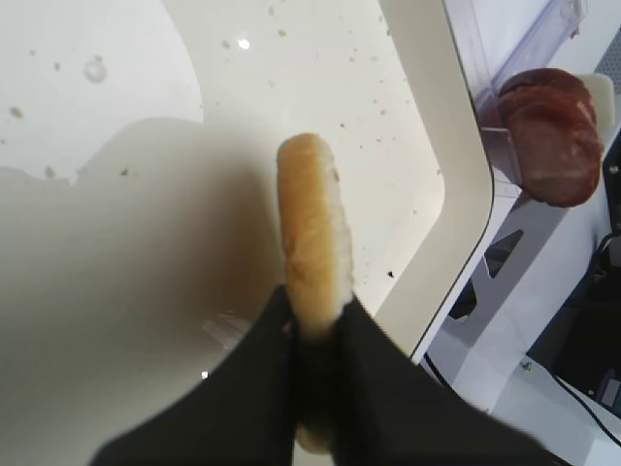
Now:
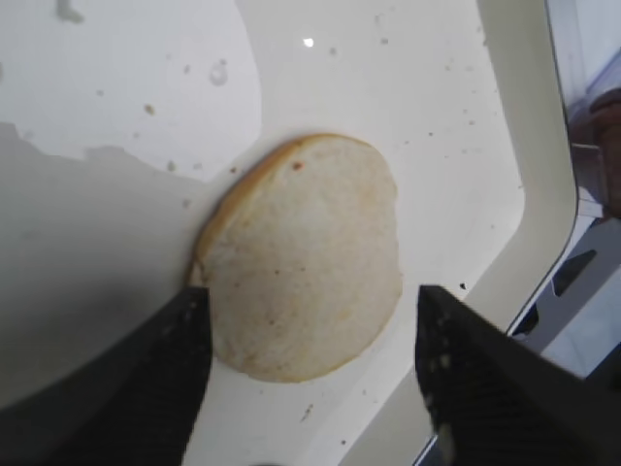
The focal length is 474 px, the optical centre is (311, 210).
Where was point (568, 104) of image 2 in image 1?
[473, 89]
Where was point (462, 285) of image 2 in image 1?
[390, 274]
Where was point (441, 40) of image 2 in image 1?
[343, 30]
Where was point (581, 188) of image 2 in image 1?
[496, 170]
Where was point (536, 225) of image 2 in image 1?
[457, 209]
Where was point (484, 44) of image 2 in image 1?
[388, 33]
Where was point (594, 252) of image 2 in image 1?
[521, 232]
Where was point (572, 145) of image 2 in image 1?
[482, 128]
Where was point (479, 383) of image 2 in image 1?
on the gripper
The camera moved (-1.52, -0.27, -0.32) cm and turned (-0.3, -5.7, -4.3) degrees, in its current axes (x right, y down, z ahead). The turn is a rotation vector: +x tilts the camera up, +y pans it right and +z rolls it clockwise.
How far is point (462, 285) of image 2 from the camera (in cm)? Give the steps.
Match in image 1: (390, 274)
Lens distortion: small
Without the rotation = (390, 274) rotated by (0.3, 5.7, 4.3) degrees = (434, 280)
Shift in x = 434 - 462 = -28 px
Pixels from centre = 434 - 311 = 123 px
Depth = (focal length · move right - pixels from centre · move ahead) / shift = (474 · (-1.52) - 123 · (-0.32)) / (-28) = (-720.48 - (-39.36)) / (-28) = -681.12 / (-28) = 24.3 cm
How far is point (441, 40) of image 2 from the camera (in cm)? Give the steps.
Match in image 1: (343, 30)
Lens distortion: small
Without the rotation = (343, 30) rotated by (0.3, 5.7, 4.3) degrees = (405, 29)
Shift in x = 405 - 441 = -36 px
Pixels from centre = 405 - 311 = 94 px
Depth = (focal length · move right - pixels from centre · move ahead) / shift = (474 · (-1.52) - 94 · (-0.32)) / (-36) = (-720.48 - (-30.08)) / (-36) = -690.4 / (-36) = 19.2 cm
